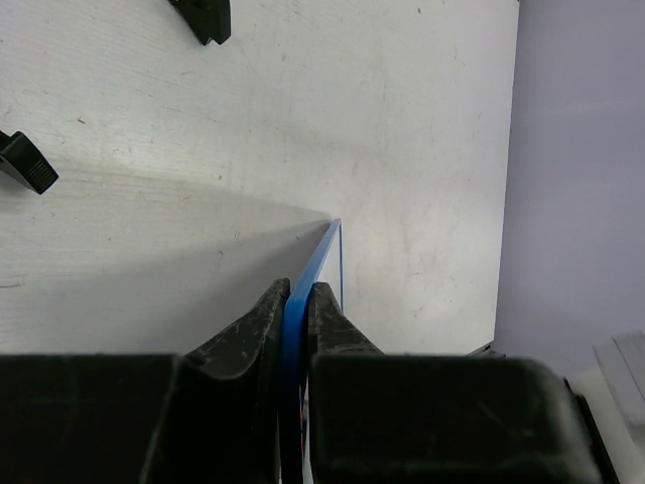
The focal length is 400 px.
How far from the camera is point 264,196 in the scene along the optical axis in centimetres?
32.1

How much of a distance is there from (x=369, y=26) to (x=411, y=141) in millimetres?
143

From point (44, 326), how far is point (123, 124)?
0.12 metres

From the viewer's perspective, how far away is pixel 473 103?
0.62 m

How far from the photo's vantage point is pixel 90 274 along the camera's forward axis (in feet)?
0.75

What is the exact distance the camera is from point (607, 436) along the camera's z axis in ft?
0.69

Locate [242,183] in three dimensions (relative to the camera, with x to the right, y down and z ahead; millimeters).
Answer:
(-56, -48, 304)

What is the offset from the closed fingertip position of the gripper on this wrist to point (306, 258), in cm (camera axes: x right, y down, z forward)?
(-0.2, -0.5, 21.5)

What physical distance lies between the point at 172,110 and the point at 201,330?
0.15 metres

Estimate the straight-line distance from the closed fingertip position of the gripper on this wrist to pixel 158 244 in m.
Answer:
0.15

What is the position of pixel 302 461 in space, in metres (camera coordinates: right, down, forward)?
(-0.003, 0.053, 0.097)

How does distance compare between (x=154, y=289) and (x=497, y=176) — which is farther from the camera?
(x=497, y=176)

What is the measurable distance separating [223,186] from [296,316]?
20.1 cm

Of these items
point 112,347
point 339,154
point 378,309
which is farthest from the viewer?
point 378,309

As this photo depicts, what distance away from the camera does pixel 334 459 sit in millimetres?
30

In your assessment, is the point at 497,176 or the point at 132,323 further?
the point at 497,176

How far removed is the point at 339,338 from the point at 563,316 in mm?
837

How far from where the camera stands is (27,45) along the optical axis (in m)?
0.20

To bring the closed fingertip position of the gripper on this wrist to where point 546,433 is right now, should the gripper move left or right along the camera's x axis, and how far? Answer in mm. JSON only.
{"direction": "right", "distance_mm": 24}

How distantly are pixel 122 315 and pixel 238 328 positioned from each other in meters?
0.18

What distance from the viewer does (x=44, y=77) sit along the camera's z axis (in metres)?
0.20

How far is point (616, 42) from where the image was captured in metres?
0.70

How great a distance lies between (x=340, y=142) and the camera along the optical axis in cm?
38.7

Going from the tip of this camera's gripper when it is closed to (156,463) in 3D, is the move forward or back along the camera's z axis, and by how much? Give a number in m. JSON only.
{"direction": "back", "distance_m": 0.114}

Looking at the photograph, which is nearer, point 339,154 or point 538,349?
point 339,154

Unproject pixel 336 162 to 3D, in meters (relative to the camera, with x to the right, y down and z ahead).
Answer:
(0.021, -0.080, 0.384)

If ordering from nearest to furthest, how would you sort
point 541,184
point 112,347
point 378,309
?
point 112,347 → point 378,309 → point 541,184
